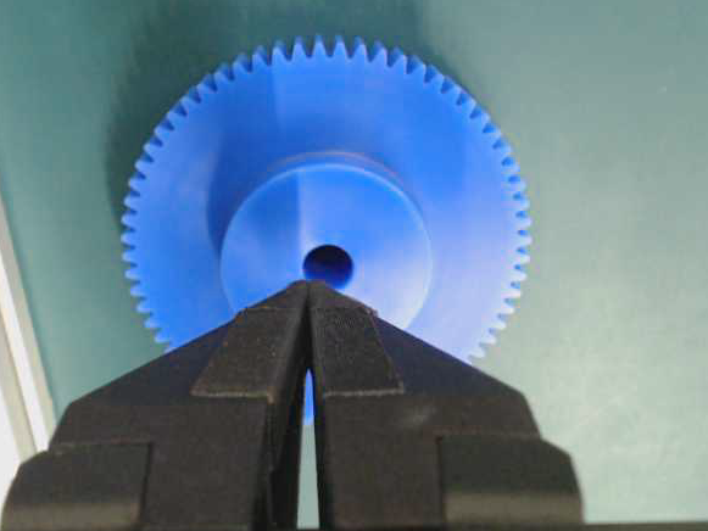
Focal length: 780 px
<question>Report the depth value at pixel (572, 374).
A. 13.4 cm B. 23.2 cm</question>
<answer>B. 23.2 cm</answer>
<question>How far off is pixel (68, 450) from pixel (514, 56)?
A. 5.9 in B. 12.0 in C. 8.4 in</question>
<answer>A. 5.9 in</answer>
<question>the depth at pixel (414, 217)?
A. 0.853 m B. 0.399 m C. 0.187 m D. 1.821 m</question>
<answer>C. 0.187 m</answer>
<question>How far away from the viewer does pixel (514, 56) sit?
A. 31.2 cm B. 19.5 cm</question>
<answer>B. 19.5 cm</answer>
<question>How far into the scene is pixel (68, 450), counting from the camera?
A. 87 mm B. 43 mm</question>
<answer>A. 87 mm</answer>
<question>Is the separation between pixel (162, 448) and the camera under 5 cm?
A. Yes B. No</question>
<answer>B. No</answer>
